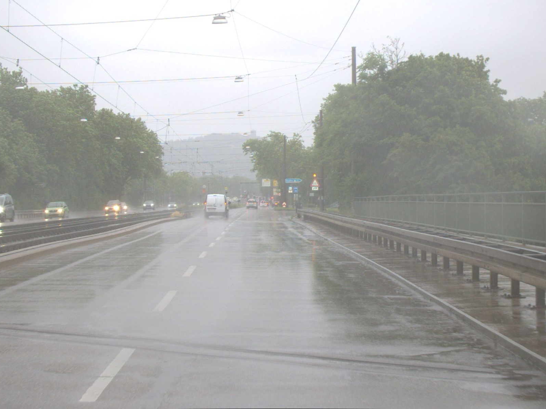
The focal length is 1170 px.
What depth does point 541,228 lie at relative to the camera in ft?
92.5

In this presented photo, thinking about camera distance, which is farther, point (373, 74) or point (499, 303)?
point (373, 74)

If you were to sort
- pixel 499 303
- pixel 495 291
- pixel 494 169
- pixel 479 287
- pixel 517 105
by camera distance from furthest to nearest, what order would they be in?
1. pixel 517 105
2. pixel 494 169
3. pixel 479 287
4. pixel 495 291
5. pixel 499 303

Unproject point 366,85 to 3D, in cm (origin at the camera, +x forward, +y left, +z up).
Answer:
(7690, -614, 778)

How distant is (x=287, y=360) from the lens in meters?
10.6

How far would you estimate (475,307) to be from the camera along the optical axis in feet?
46.9

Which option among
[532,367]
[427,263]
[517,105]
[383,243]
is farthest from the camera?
[517,105]

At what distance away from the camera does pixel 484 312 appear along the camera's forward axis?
1406cm

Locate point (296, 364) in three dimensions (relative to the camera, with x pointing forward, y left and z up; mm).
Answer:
(10471, -209, -1427)

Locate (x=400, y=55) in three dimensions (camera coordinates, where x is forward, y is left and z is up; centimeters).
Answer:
(7722, -844, 978)

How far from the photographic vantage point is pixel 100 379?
9.55m

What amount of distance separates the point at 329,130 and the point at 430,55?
342 inches

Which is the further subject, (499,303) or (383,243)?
(383,243)

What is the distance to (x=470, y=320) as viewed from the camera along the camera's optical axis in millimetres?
13504

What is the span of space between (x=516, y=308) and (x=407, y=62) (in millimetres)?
64323

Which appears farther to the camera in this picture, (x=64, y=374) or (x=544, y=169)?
(x=544, y=169)

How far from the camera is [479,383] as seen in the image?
9.45 m

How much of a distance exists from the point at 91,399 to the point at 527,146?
6463 centimetres

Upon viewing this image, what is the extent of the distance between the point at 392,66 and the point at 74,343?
6491 centimetres

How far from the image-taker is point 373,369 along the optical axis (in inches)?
399

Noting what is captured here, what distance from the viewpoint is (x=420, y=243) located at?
22.5m

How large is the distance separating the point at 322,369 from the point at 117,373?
1.77 metres

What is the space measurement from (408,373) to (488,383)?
0.79 meters
